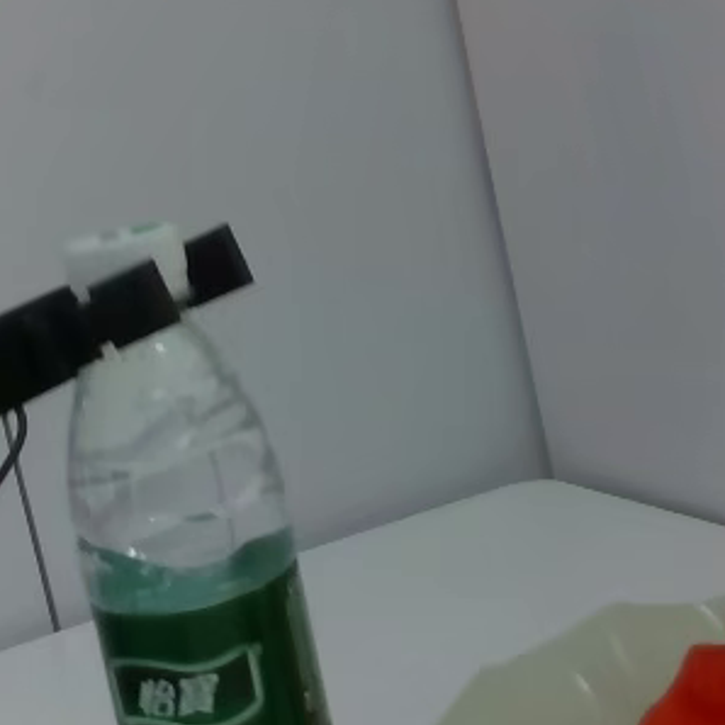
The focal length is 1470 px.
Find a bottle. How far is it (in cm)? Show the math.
Location: (173, 468)
Opposite edges: (96, 625), (301, 583)
Span in pixels = sqrt((301 - 96)**2 + (625 - 583)**2) = 209 px
Actual span ~ 6.0 cm
Depth = focal length * actual span / span in pixels = 1470 * 6.0 / 209 = 42.2 cm
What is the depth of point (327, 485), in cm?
93.8
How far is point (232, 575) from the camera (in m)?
0.411
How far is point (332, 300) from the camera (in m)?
0.927
